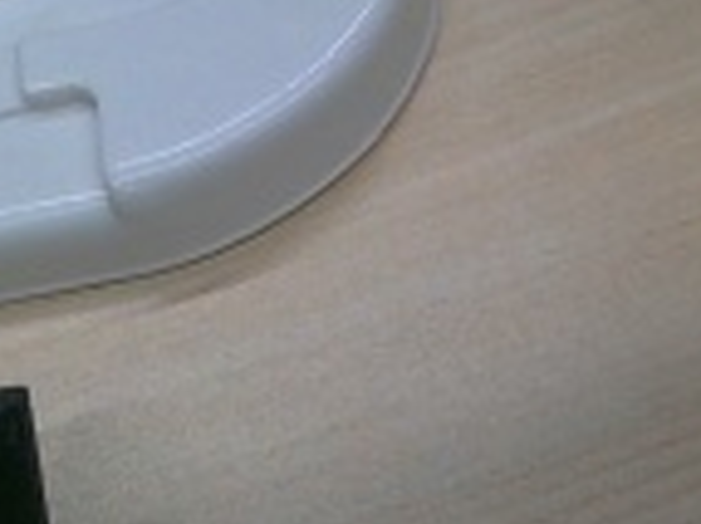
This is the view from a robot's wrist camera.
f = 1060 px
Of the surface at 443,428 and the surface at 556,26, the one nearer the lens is the surface at 443,428.
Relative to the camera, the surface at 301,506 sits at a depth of 4.0 in.
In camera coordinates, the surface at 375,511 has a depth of 4.0 in.
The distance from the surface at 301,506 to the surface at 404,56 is 2.1 in.
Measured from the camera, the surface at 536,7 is 5.2 in away.
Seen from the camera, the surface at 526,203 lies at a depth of 4.7 in.
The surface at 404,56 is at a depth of 4.9 in.
